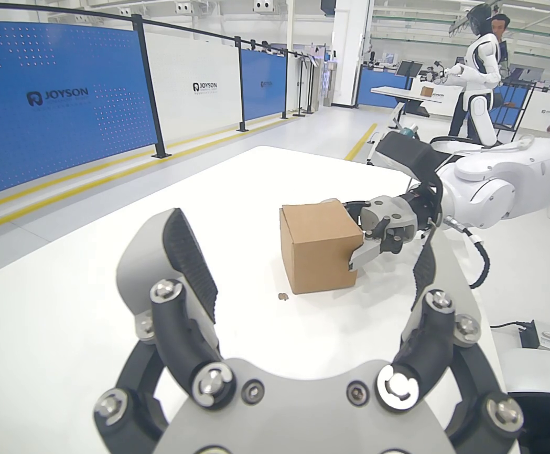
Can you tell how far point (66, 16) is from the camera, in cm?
173.9 centimeters
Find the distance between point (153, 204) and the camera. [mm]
494 millimeters
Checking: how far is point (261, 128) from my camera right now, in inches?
157.2 inches
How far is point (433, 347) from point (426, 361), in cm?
0.5 centimeters
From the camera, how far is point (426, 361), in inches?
2.5 inches
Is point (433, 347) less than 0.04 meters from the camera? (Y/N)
N
